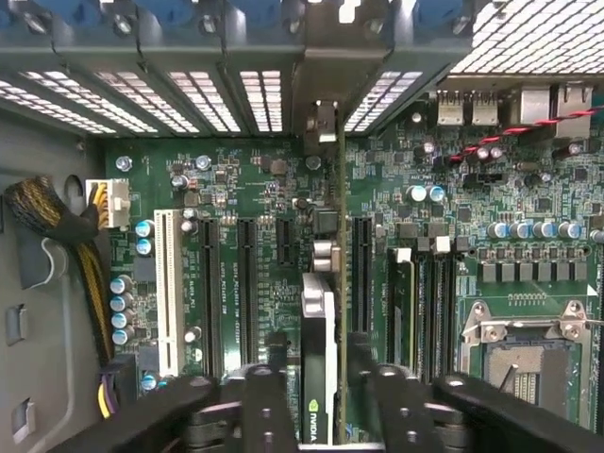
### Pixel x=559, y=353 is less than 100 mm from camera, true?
no

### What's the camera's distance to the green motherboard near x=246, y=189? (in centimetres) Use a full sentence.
The green motherboard near x=246, y=189 lies at roughly 20.0 cm from the camera.

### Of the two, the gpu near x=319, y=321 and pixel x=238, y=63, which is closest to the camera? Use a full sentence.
Between the gpu near x=319, y=321 and pixel x=238, y=63, the lens is nearest to pixel x=238, y=63.

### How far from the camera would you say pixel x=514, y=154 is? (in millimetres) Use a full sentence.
Pixel x=514, y=154 sits 204 mm from the camera.

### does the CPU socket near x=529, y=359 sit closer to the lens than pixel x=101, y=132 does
no

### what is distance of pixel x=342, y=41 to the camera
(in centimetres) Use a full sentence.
In this image, the depth of pixel x=342, y=41 is roughly 9.1 cm.

